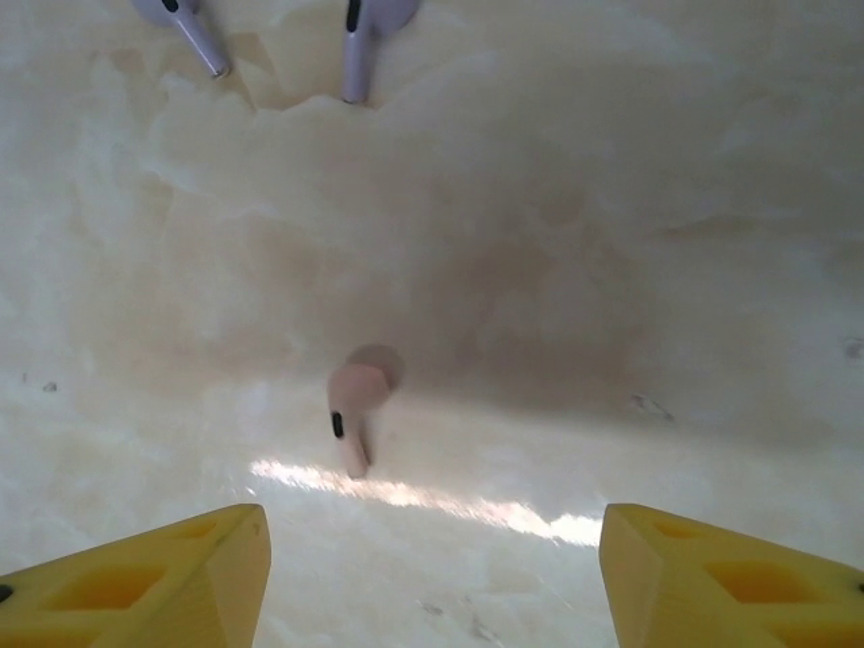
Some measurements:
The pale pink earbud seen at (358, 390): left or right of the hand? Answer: Left.
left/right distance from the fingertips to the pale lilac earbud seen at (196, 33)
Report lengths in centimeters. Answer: 6.2 cm to the left.
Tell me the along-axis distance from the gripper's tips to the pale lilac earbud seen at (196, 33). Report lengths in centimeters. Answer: 8.8 cm.
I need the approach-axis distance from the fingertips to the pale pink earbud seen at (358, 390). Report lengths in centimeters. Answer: 5.7 cm.
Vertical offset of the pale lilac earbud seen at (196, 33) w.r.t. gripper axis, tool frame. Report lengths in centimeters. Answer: 8.2 cm up.
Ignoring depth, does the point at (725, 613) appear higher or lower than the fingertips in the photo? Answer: Lower.
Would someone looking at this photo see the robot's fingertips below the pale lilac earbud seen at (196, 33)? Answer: Yes.
